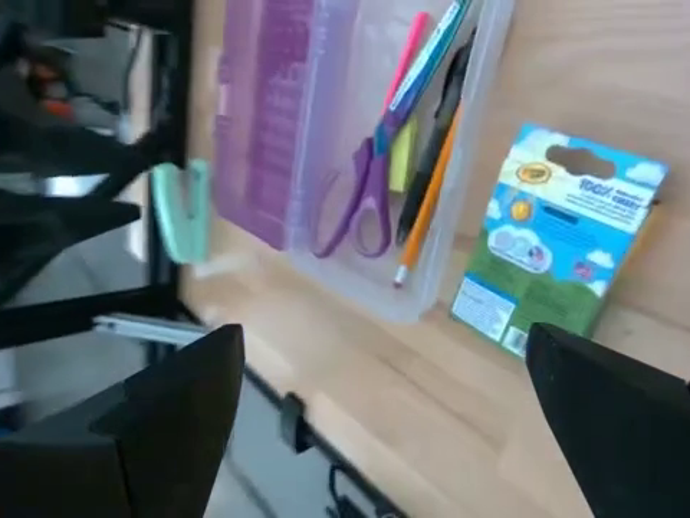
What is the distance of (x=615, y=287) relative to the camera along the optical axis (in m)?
0.237

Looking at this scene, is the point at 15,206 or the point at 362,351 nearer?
the point at 15,206

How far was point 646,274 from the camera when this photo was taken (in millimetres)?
227

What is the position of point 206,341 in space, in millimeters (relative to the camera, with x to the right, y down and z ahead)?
(-28, 17, 94)

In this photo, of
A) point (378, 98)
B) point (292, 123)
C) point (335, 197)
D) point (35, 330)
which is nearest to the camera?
point (378, 98)

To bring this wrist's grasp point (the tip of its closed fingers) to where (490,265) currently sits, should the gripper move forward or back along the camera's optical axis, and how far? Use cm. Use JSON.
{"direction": "forward", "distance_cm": 14.5}

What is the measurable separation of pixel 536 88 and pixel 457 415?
212mm

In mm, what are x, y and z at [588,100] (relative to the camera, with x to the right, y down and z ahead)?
(123, -80, 236)

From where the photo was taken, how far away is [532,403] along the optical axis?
27.8cm

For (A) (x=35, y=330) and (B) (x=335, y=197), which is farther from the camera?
(A) (x=35, y=330)

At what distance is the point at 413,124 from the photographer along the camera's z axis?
305 mm

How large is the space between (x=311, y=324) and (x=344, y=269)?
0.080 m

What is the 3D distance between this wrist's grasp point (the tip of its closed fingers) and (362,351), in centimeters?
27.6

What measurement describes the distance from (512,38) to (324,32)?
4.98 inches

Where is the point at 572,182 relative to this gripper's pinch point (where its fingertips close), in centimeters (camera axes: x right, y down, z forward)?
(9.9, -5.6, 11.2)

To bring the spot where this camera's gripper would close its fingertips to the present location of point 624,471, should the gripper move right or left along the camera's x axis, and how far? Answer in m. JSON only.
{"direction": "right", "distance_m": 0.037}

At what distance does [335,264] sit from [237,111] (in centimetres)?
19.4

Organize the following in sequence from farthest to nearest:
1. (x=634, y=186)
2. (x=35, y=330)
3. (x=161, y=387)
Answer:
(x=35, y=330) → (x=634, y=186) → (x=161, y=387)

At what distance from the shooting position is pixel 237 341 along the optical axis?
100 millimetres

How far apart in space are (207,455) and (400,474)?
0.317 m

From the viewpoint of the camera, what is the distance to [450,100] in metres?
0.281

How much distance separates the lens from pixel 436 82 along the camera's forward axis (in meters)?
0.295

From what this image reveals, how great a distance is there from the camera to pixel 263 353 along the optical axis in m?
0.490

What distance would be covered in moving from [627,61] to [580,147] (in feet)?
0.159

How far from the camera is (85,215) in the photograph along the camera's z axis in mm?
226

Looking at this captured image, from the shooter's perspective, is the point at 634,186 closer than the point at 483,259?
Yes

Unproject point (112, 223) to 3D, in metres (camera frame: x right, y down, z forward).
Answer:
(-0.119, -0.018, 0.236)
